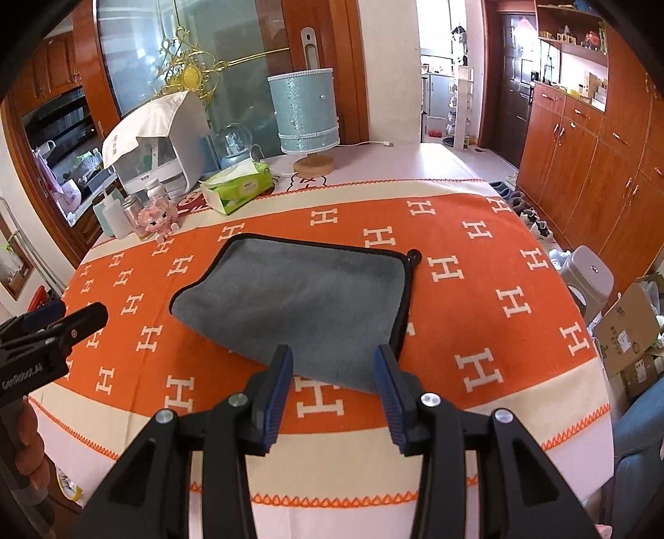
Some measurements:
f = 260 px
Determine whether the spot at (508, 316) or the spot at (160, 112) is closer to the camera.
Options: the spot at (508, 316) | the spot at (160, 112)
=> the spot at (508, 316)
Distance from camera to the spot at (428, 130): does it exceed 200 cm?
Options: Yes | No
=> Yes
Depth of the spot at (175, 141) from the viewer?
Options: 16.9 cm | 28.6 cm | 48.5 cm | 9.9 cm
=> 48.5 cm
Please tell me whether the spot at (223, 139) or the spot at (338, 310) is farther from the camera.
Options: the spot at (223, 139) | the spot at (338, 310)
=> the spot at (223, 139)
Work out how far the spot at (190, 397) is from the camera's viewpoint.
Options: 24.7 cm | 45.0 cm
=> 24.7 cm
What distance separates the spot at (223, 139) from the spot at (160, 112)?
Options: 11.2 cm | 19.7 cm
=> 19.7 cm
Please determine how far apart the spot at (338, 310) and the spot at (428, 130) are.
Options: 153.9 cm | 327.3 cm
=> 327.3 cm
